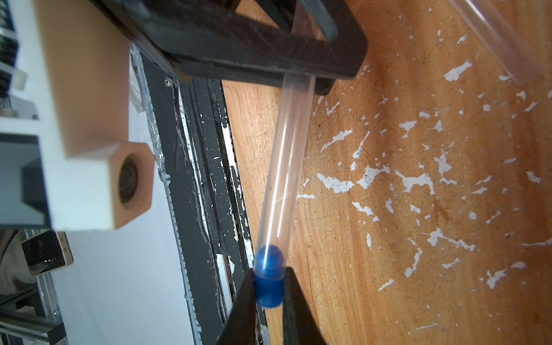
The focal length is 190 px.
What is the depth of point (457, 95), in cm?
17.0
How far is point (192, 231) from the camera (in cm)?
28.2
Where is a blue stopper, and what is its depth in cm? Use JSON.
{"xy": [269, 279], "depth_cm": 8.3}
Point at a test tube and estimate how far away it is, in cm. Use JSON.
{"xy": [282, 229], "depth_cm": 8.8}
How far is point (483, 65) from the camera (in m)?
0.16
